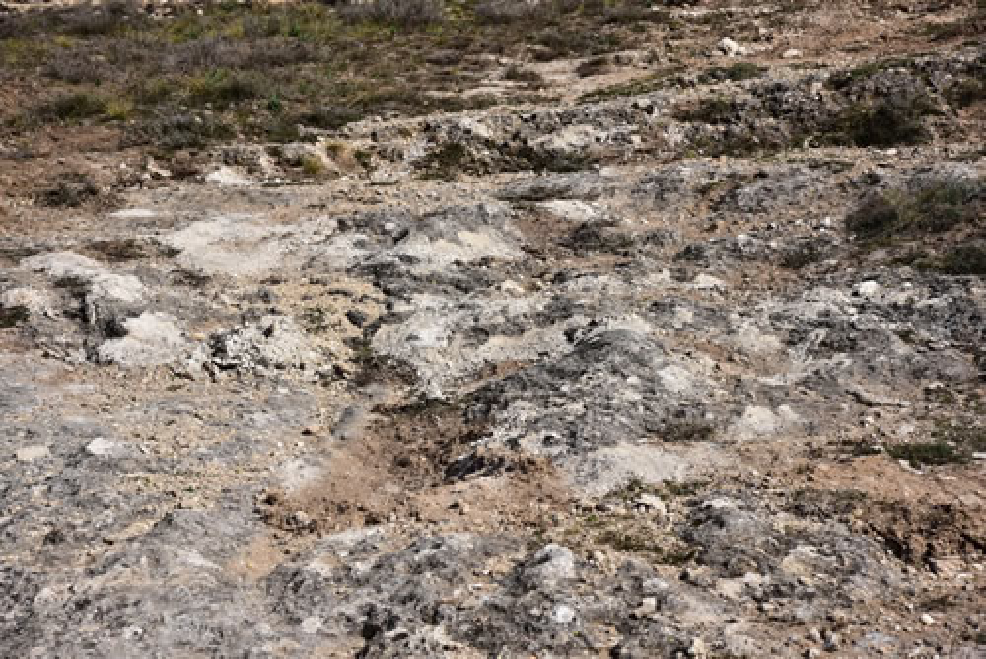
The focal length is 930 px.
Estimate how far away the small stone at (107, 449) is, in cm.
792.2
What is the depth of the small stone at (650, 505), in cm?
708.6
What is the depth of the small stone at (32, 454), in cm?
780.1
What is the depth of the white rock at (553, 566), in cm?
625.6
